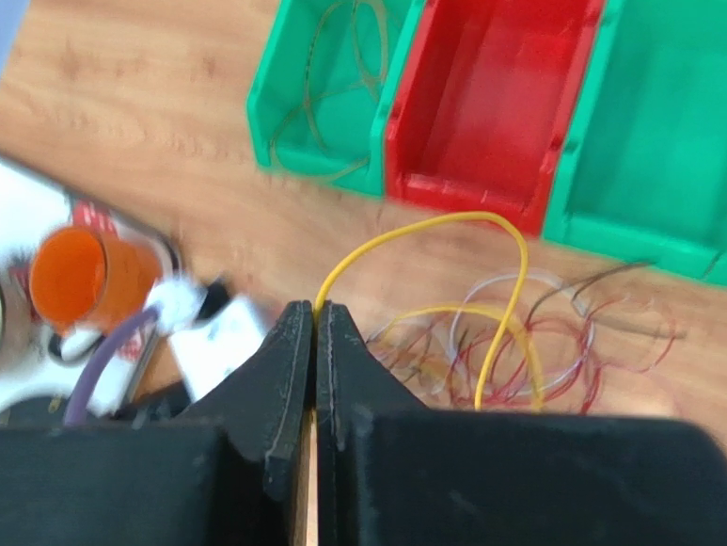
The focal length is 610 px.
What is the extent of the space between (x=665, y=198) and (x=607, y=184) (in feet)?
0.13

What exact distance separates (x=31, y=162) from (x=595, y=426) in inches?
28.87

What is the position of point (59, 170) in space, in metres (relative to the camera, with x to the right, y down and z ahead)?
(-0.332, -0.111, 0.631)

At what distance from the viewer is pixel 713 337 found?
43.5 centimetres

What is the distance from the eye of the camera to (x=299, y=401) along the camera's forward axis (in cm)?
9.1

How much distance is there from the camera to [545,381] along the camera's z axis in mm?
463

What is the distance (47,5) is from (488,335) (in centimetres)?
62.5

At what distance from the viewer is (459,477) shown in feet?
0.11

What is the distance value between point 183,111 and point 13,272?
0.847ft

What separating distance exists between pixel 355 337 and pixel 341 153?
435 millimetres

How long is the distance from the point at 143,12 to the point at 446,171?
0.39m

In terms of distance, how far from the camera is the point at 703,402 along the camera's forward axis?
432 mm

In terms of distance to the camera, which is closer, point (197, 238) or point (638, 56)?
point (638, 56)

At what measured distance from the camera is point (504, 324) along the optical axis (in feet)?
1.53

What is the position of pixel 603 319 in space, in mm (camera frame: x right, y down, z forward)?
(173, 33, 457)

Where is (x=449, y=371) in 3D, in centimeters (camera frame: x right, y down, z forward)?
(6.5, 7.6, 48.3)

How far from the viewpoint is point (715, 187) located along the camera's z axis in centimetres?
44.6

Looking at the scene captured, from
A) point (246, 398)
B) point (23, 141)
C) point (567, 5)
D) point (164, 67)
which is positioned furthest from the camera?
point (23, 141)

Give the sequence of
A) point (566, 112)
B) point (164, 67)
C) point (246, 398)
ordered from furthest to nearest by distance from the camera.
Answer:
point (164, 67), point (566, 112), point (246, 398)

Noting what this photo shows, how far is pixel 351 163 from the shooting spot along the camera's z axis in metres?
0.48

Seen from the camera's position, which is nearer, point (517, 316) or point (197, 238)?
point (517, 316)

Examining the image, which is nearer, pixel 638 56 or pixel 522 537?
pixel 522 537

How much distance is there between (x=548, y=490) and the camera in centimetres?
3.3
